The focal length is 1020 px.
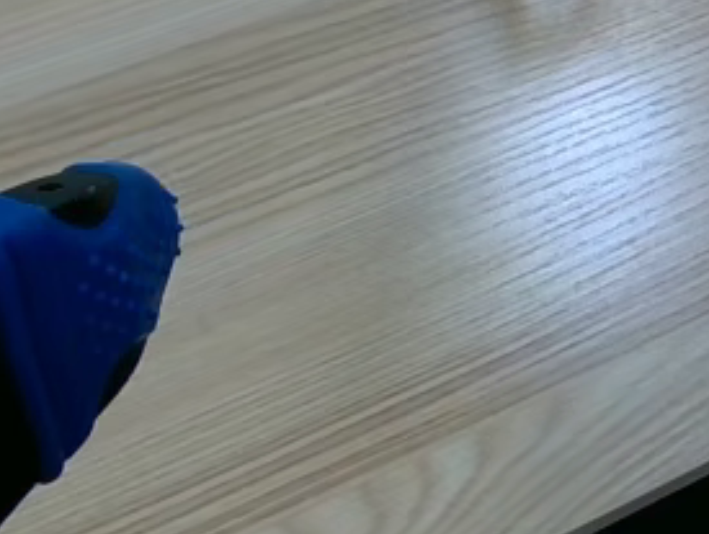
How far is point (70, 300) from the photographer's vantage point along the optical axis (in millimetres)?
99

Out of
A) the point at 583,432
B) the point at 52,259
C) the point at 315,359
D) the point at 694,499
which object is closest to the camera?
the point at 52,259

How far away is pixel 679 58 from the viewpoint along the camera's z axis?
1.069 ft

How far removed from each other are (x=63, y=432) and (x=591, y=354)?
0.205 metres

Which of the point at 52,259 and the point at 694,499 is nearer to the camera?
the point at 52,259

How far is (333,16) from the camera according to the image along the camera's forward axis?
13.93 inches

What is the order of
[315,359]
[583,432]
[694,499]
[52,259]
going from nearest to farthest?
[52,259]
[583,432]
[315,359]
[694,499]

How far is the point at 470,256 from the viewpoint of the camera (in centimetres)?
30.4

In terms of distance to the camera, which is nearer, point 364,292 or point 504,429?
point 504,429

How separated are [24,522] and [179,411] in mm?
47

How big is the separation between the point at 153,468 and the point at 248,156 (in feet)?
0.331

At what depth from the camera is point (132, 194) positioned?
0.106 meters

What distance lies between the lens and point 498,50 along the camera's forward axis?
0.337 meters

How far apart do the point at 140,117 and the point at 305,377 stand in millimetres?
111

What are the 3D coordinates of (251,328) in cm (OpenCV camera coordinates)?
(-2.9, 1.7, 30.4)

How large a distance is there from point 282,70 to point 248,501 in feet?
0.470

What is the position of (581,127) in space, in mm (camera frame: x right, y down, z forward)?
(73, -45, 318)

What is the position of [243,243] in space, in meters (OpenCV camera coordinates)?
(-0.033, -0.008, 0.317)

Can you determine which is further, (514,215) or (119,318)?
(514,215)

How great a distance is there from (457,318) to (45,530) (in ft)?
0.402

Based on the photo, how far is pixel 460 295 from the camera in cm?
29.9

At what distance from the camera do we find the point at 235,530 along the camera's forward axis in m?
0.278

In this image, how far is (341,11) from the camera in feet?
1.163
